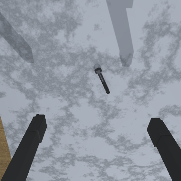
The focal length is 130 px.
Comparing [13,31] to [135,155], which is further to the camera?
[135,155]

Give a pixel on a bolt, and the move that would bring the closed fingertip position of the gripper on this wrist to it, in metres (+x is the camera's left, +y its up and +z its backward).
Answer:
(102, 79), offset (-0.009, 0.046, -0.040)

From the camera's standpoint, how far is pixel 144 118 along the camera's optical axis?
21.1 centimetres

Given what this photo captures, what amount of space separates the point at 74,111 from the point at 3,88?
0.359 feet

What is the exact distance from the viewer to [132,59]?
0.161 metres

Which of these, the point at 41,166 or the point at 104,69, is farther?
the point at 41,166

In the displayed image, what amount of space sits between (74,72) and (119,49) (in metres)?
0.062

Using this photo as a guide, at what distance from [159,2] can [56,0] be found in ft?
0.334

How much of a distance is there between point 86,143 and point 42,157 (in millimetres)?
105

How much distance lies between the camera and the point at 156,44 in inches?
5.99

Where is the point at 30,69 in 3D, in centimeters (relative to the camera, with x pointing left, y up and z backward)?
(7.9, 2.7, -16.9)

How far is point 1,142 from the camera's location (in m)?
1.418

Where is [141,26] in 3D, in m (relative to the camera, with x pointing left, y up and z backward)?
(-0.054, 0.069, -0.143)

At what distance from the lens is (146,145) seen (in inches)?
9.70

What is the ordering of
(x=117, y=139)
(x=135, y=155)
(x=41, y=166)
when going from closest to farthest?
(x=117, y=139)
(x=135, y=155)
(x=41, y=166)

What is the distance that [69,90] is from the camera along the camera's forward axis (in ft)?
0.608

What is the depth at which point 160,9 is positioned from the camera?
13.5cm

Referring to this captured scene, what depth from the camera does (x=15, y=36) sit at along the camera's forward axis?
0.487ft
